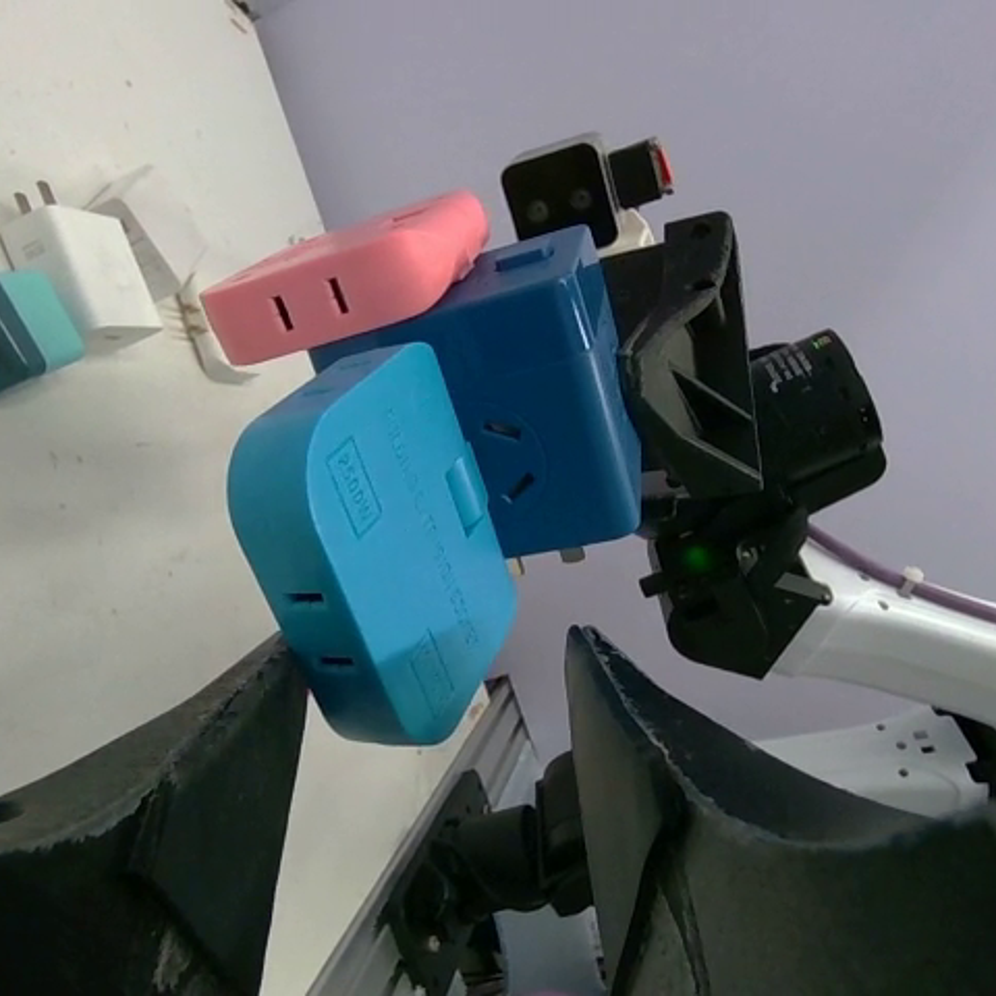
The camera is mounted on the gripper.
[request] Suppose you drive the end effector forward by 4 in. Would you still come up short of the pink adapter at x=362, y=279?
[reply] No
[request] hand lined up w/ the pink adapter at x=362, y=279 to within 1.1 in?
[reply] No
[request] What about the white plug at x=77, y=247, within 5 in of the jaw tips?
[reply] No
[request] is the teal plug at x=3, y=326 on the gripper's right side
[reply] No
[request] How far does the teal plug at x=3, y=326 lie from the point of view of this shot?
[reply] ~11.6 in
